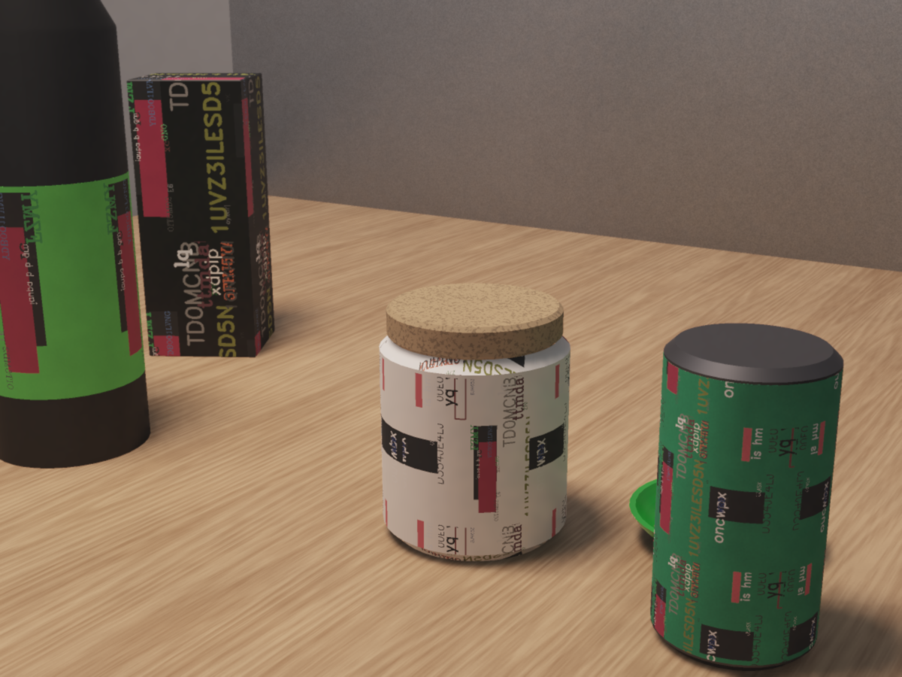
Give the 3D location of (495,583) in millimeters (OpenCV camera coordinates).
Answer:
(20, 108, 513)

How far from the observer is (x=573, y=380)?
2.550 feet

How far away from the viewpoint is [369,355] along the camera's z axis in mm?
832

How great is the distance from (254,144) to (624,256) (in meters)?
0.445

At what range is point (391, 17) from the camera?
1307 millimetres

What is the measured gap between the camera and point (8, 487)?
0.613 m

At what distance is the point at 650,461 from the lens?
2.111 feet

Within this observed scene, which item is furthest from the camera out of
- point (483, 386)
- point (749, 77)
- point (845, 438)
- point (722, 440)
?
point (749, 77)

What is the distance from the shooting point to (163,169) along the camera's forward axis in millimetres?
792

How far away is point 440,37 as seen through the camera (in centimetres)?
127.9

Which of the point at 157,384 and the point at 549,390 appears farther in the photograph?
the point at 157,384

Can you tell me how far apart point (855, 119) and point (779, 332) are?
0.678 metres

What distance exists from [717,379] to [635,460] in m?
0.237

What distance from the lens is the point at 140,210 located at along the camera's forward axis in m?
0.801

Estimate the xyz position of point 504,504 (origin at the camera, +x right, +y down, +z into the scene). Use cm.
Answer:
(2.4, 7.4, 52.0)

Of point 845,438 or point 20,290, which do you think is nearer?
point 20,290

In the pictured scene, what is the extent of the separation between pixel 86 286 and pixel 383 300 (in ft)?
1.264
